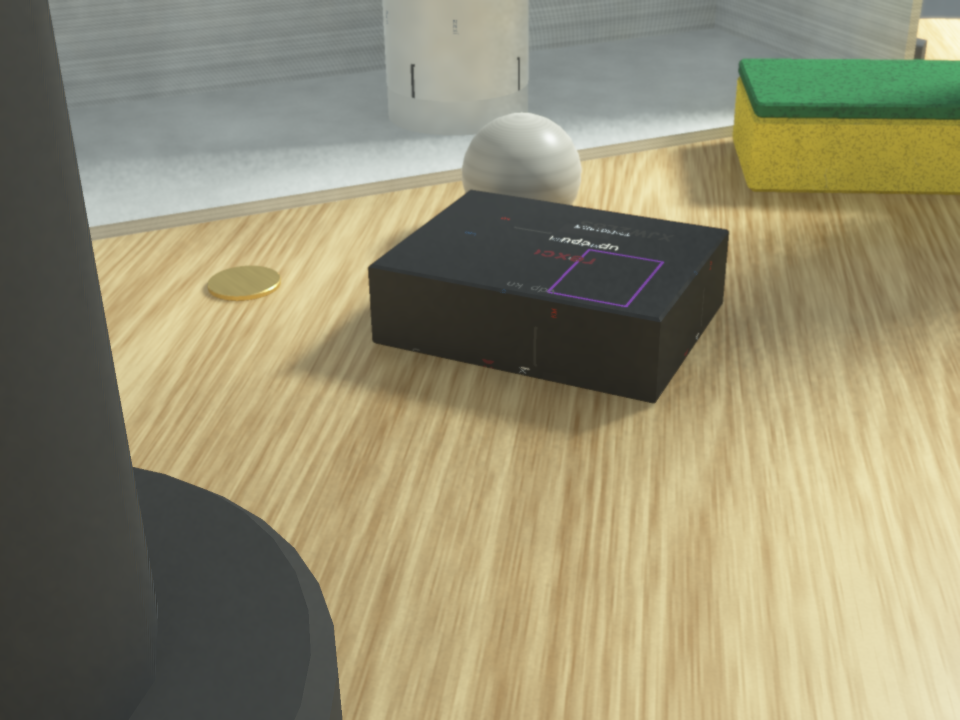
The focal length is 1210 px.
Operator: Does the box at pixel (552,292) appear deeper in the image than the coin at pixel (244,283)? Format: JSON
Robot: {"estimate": false}
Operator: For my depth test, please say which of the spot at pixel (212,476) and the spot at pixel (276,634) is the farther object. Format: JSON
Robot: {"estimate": "spot at pixel (212,476)"}
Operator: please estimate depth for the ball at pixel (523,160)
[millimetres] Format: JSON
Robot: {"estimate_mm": 413}
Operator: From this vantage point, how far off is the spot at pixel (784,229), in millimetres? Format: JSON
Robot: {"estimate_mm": 441}
